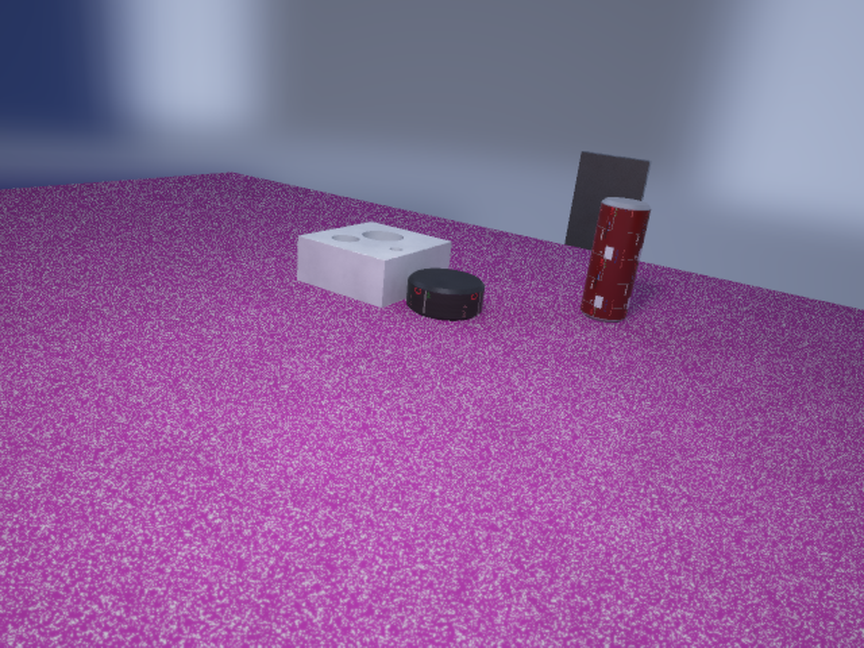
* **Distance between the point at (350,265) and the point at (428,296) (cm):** 10
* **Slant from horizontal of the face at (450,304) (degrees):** 90
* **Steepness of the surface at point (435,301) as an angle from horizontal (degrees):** 90
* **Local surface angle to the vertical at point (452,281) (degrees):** 90
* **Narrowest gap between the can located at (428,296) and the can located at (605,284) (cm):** 12
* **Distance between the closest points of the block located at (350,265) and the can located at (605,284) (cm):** 17
